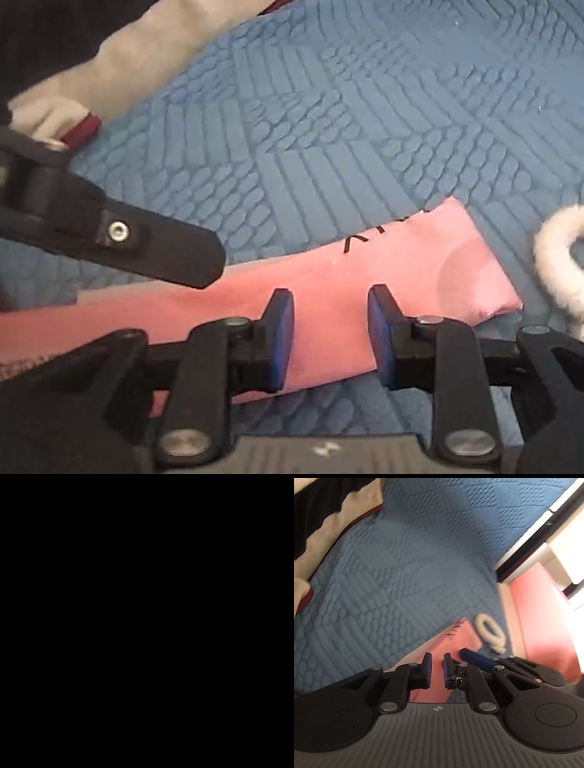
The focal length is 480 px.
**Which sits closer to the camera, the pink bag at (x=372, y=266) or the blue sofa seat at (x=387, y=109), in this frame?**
pink bag

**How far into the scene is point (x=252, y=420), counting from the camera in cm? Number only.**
15.5

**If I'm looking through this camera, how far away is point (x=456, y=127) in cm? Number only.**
23.2

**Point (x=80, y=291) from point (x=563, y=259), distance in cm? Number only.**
20.0

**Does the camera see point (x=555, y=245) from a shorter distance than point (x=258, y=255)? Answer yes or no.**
Yes.

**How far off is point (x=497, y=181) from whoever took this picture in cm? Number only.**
20.3

